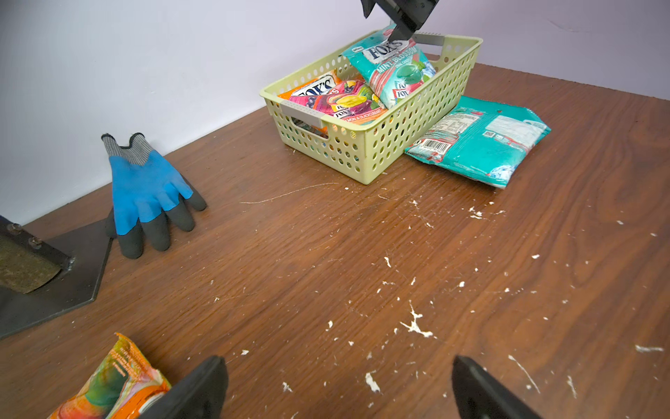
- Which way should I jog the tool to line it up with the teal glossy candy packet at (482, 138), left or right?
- Right for the teal glossy candy packet at (482, 138).
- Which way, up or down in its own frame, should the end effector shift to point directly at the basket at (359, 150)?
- Shift up.
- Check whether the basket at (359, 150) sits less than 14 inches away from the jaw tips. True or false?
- true
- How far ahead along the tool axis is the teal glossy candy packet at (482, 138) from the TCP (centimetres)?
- Close to 26.2 centimetres.
